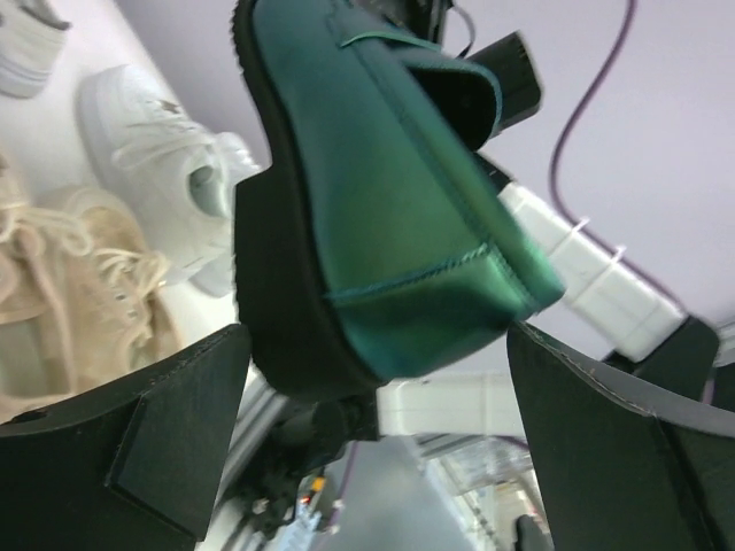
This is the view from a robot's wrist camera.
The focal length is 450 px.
> Trimming the image from the top edge downward, which of the dark green shoe or the sneaker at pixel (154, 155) stays visible longer?
The dark green shoe.
> With zero at the image's left edge, would a horizontal ruler reading at the dark green shoe exceed one at the sneaker?
Yes.
> From the wrist camera's view, if the gripper slides left, is it moving away from or toward the sneaker?
Toward.
> When a scanner sweeps this picture from top to bottom, does it reach the dark green shoe later than the sneaker?
Yes.
